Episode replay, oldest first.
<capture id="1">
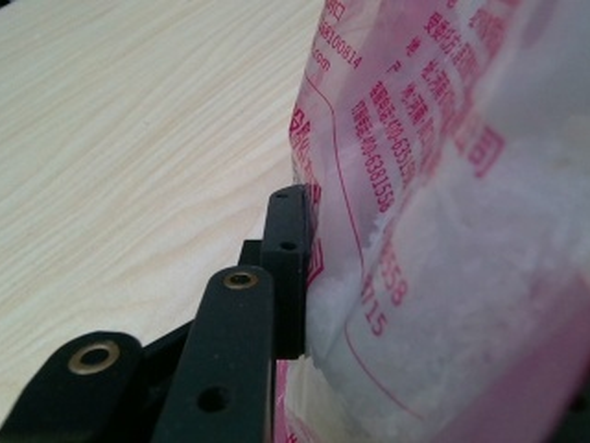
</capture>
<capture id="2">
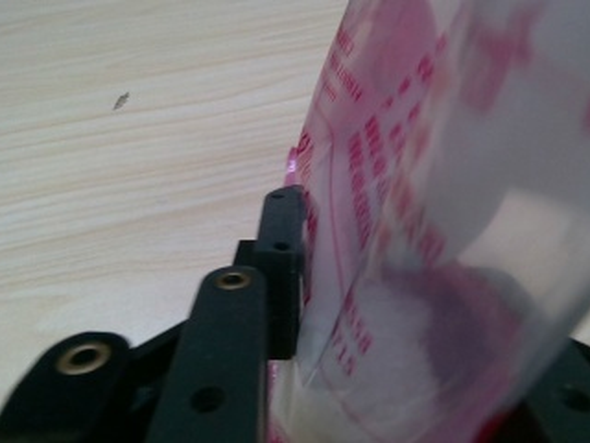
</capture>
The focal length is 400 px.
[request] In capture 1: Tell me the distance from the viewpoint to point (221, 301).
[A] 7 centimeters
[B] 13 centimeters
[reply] A
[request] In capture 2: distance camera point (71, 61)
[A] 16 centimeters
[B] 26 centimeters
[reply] B
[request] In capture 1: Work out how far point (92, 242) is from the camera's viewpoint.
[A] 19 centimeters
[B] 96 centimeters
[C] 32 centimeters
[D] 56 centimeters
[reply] A
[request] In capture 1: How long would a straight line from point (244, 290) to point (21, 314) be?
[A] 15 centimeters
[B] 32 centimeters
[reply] A
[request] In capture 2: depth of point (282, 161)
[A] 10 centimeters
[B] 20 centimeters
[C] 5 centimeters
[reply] B
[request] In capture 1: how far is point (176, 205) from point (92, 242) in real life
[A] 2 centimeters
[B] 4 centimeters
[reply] B
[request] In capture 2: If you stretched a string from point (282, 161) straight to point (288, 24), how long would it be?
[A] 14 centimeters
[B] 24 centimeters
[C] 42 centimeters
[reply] A
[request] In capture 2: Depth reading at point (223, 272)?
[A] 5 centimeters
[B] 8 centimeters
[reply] B
